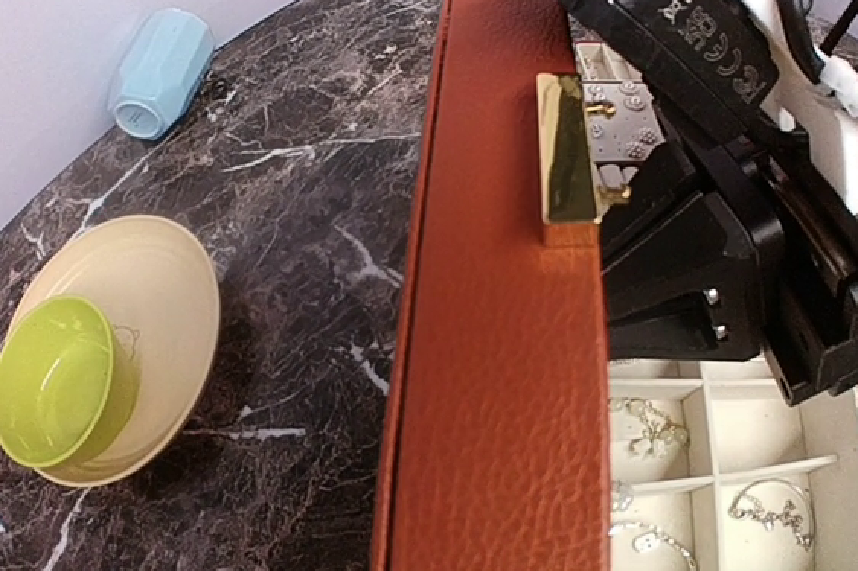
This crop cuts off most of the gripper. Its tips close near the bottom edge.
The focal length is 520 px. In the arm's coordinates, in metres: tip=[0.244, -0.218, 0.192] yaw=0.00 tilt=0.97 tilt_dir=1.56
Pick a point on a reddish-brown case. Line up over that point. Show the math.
Reddish-brown case: at (489, 545)
Going straight down, the gripper lands at: (481, 551)
Offset right in the picture ≈ 0.000 m
Offset up in the picture ≈ 0.000 m
Picture right, in the arm's axes = (cos(yaw), sin(yaw)) = (cos(0.00), sin(0.00)) = (1.000, 0.000)
Picture up, in the arm's axes = (-sin(yaw), cos(yaw)) = (0.000, 1.000)
Move = offset right × picture right + offset up × picture up = 0.000 × (1.000, 0.000) + 0.000 × (0.000, 1.000) = (0.000, 0.000) m
Goal = tip + move = (0.244, -0.218) + (0.000, 0.000) = (0.244, -0.218) m
Distance to move = √(0.000² + 0.000²) = 0.000 m
Lined up to begin with (within 0.02 m)? 0.000 < 0.02, so yes
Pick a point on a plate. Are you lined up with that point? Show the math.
Plate: at (140, 265)
Going straight down, the gripper lands at: (481, 551)
Offset right in the picture ≈ -0.244 m
Offset up in the picture ≈ 0.180 m
Picture right, in the arm's axes = (cos(yaw), sin(yaw)) = (cos(0.00), sin(0.00)) = (1.000, 0.000)
Picture up, in the arm's axes = (-sin(yaw), cos(yaw)) = (0.000, 1.000)
Move = offset right × picture right + offset up × picture up = -0.244 × (1.000, 0.000) + 0.180 × (0.000, 1.000) = (-0.244, 0.180) m
Goal = tip + move = (0.244, -0.218) + (-0.244, 0.180) = (0.000, -0.038) m
Distance to move = √((-0.244)² + 0.180²) = 0.303 m
Lined up (within 0.02 m)? 0.303 ≥ 0.02, so no
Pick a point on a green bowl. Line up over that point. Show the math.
Green bowl: at (66, 385)
Going straight down, the gripper lands at: (481, 551)
Offset right in the picture ≈ -0.279 m
Offset up in the picture ≈ 0.082 m
Picture right, in the arm's axes = (cos(yaw), sin(yaw)) = (cos(0.00), sin(0.00)) = (1.000, 0.000)
Picture up, in the arm's axes = (-sin(yaw), cos(yaw)) = (0.000, 1.000)
Move = offset right × picture right + offset up × picture up = -0.279 × (1.000, 0.000) + 0.082 × (0.000, 1.000) = (-0.279, 0.082) m
Goal = tip + move = (0.244, -0.218) + (-0.279, 0.082) = (-0.035, -0.136) m
Distance to move = √((-0.279)² + 0.082²) = 0.291 m
Lined up to begin with (within 0.02 m)? 0.291 ≥ 0.02, so no
